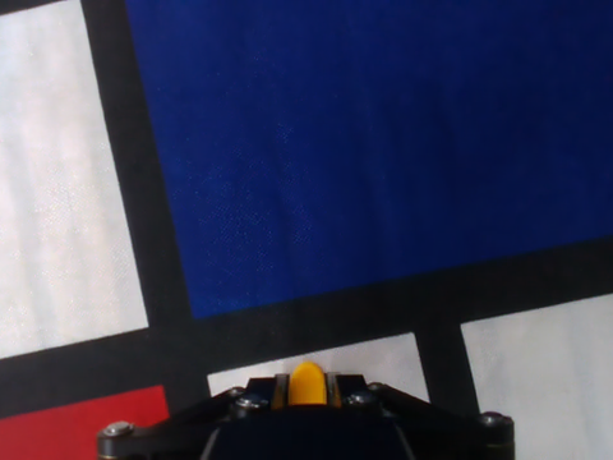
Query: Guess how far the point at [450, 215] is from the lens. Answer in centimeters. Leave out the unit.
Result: 26.7
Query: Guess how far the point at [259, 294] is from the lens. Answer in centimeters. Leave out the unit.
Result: 27.0
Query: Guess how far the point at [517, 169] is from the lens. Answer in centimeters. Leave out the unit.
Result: 26.6
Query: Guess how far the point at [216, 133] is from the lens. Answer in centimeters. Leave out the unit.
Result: 27.3
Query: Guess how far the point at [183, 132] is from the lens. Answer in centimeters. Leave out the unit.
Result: 27.3
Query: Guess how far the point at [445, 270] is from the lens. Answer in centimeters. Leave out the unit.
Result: 26.7
